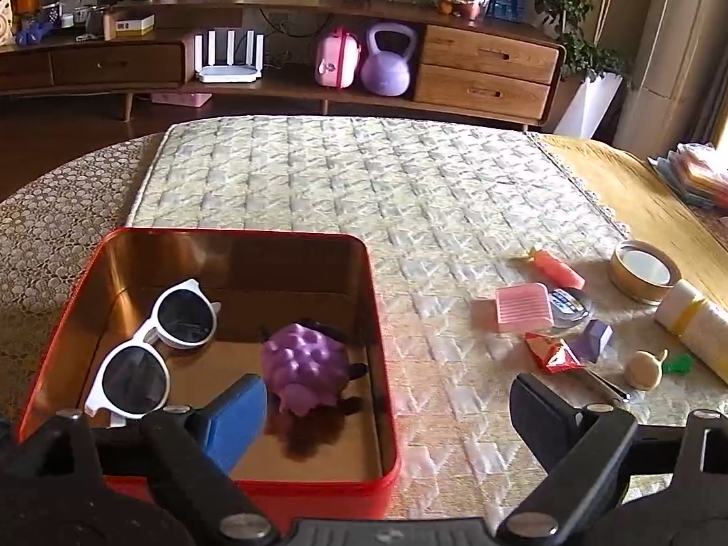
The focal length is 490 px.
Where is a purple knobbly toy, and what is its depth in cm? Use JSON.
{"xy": [308, 370], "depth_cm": 24.7}
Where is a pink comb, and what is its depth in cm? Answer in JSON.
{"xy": [523, 308], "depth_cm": 36.5}
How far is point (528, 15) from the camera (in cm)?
175.6
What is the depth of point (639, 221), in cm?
54.4
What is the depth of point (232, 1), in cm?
148.8
